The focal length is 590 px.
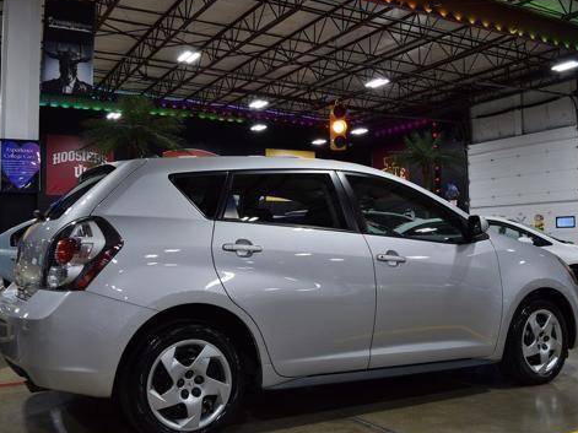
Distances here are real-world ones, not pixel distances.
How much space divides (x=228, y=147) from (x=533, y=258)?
24.6 m

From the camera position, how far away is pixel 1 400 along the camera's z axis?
386 cm

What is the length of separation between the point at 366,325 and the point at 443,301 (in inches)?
23.7

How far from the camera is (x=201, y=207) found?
10.4ft

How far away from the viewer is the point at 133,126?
55.0ft

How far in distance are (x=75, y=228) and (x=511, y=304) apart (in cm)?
287

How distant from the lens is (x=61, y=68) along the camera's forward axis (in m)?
11.1

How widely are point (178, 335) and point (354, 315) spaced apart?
1033mm

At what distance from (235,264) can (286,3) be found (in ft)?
48.1

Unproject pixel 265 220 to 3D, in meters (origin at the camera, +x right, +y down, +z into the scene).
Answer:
(-0.13, 0.02, 3.33)

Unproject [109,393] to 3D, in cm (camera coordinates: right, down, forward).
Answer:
(-86, 85, 278)

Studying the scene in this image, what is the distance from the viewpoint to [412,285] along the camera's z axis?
362cm

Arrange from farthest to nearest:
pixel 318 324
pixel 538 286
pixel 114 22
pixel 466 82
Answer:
pixel 466 82, pixel 114 22, pixel 538 286, pixel 318 324

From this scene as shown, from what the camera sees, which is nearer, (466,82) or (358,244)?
(358,244)

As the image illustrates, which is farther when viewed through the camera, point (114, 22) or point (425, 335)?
point (114, 22)

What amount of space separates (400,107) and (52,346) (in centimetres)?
2812

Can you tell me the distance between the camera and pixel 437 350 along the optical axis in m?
3.73

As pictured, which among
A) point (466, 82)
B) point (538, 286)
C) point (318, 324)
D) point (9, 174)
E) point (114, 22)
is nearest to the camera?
point (318, 324)

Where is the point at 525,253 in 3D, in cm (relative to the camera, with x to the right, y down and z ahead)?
(167, 26, 426)

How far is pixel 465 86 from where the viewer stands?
25778 mm

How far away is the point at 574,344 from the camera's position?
4.55m

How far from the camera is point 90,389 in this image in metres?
2.75

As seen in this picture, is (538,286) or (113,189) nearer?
(113,189)
